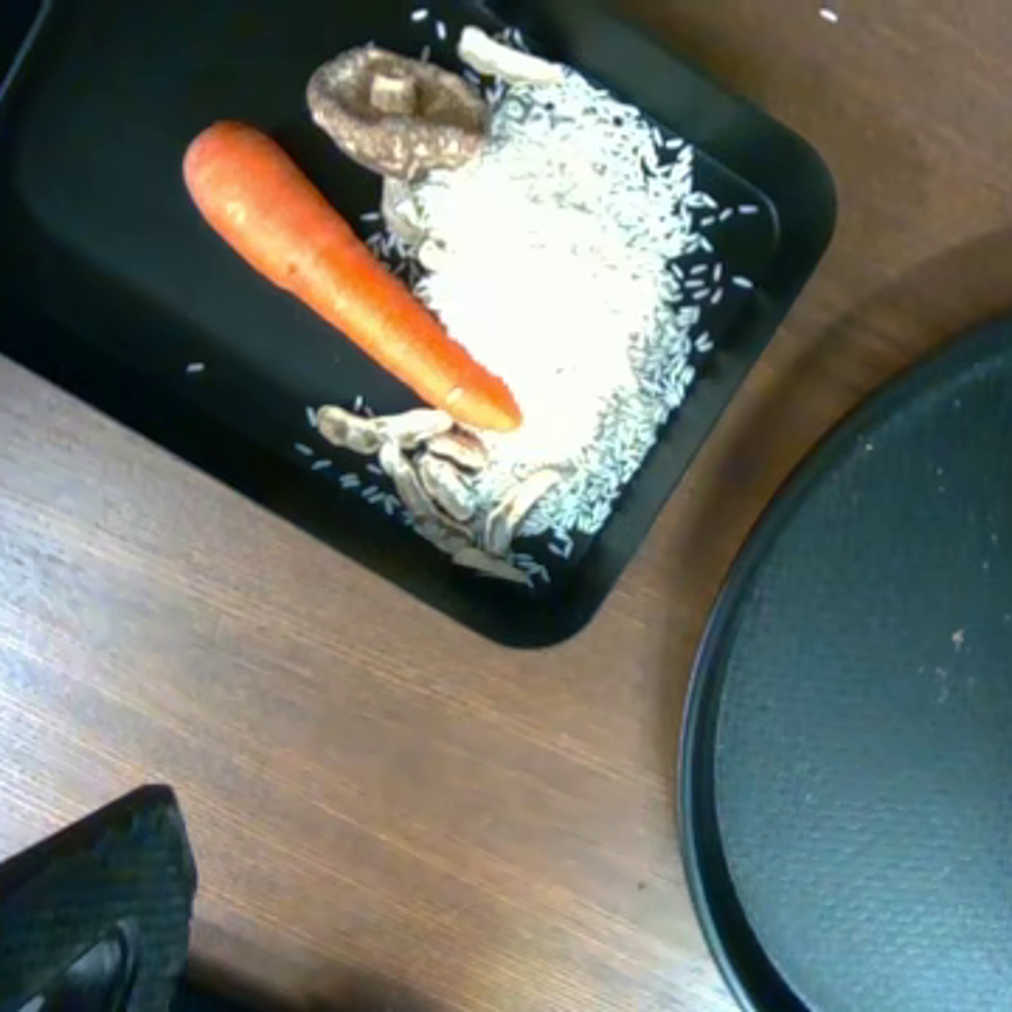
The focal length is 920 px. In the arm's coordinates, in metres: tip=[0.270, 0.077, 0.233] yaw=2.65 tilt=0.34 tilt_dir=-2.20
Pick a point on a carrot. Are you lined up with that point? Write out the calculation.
Carrot: pixel (260, 200)
Going straight down, the gripper lands at: (607, 522)
Error right in the picture ≈ -0.109 m
Error up in the picture ≈ 0.105 m
Picture right, in the arm's axes = (cos(yaw), sin(yaw)) = (cos(2.65), sin(2.65)) = (-0.882, 0.472)
Picture up, in the arm's axes = (-sin(yaw), cos(yaw)) = (-0.472, -0.882)
Move = error right × picture right + error up × picture up = -0.109 × (-0.882, 0.472) + 0.105 × (-0.472, -0.882) = (0.047, -0.144) m
Target = tip + move = (0.270, 0.077) + (0.047, -0.144) = (0.317, -0.067) m
Length of the move = √(0.047² + (-0.144)²) = 0.151 m
Lined up (within 0.02 m)? 0.151 ≥ 0.02, so no
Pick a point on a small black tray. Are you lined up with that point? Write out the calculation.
Small black tray: pixel (4, 206)
Going straight down, the gripper lands at: (607, 522)
Error right in the picture ≈ -0.205 m
Error up in the picture ≈ 0.107 m
Picture right, in the arm's axes = (cos(yaw), sin(yaw)) = (cos(2.65), sin(2.65)) = (-0.882, 0.472)
Picture up, in the arm's axes = (-sin(yaw), cos(yaw)) = (-0.472, -0.882)
Move = error right × picture right + error up × picture up = -0.205 × (-0.882, 0.472) + 0.107 × (-0.472, -0.882) = (0.130, -0.191) m
Target = tip + move = (0.270, 0.077) + (0.130, -0.191) = (0.400, -0.114) m
Length of the move = √(0.130² + (-0.191)²) = 0.231 m
Lined up (within 0.02 m)? 0.231 ≥ 0.02, so no
